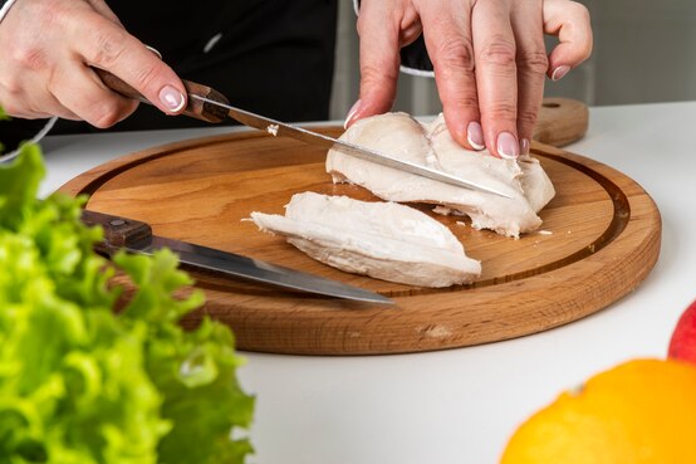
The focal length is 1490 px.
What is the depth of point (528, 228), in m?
0.80
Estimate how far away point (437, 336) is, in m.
0.69
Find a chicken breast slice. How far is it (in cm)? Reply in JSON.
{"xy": [372, 240], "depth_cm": 73.2}
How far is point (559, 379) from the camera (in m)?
0.67
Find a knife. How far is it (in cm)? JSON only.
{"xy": [221, 110], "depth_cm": 83.8}
